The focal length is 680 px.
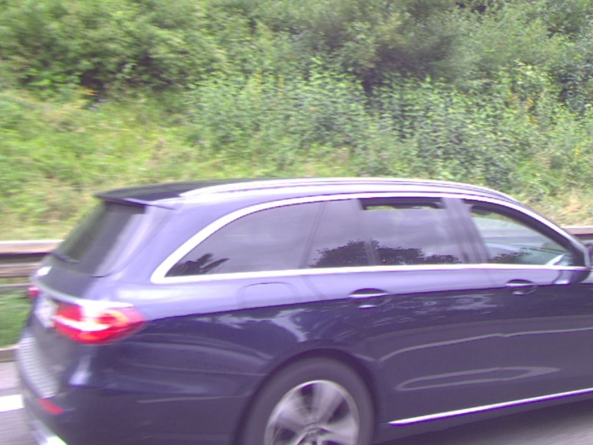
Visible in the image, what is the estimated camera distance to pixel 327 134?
11422 millimetres

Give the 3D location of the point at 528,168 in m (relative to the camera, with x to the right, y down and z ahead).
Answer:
(4.27, -0.94, 12.13)

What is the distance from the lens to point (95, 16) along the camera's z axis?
10.7 metres

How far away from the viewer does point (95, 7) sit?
1066 cm

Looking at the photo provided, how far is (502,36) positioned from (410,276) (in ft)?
39.9

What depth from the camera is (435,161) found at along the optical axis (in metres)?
11.1

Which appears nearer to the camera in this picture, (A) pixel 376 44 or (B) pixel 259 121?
(B) pixel 259 121

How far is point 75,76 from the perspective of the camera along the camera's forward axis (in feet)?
35.8

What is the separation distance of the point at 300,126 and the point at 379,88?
242 centimetres

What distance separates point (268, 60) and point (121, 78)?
2546 mm

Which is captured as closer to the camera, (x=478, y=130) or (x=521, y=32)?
(x=478, y=130)

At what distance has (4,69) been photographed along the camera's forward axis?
973 cm

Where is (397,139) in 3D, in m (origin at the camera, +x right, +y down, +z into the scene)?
(1.78, -1.41, 11.71)

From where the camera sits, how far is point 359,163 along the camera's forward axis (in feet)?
35.9

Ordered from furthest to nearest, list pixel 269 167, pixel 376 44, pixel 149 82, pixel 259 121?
pixel 376 44, pixel 149 82, pixel 259 121, pixel 269 167

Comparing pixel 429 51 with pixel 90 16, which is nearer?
pixel 90 16

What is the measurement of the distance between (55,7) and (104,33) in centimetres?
85

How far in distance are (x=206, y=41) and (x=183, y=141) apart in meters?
2.63

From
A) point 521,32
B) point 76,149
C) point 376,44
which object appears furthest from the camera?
point 521,32

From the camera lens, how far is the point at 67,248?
277 centimetres

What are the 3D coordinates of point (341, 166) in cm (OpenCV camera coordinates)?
(72, -85, 1067)

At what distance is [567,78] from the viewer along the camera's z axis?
1584 centimetres

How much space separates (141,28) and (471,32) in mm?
7622
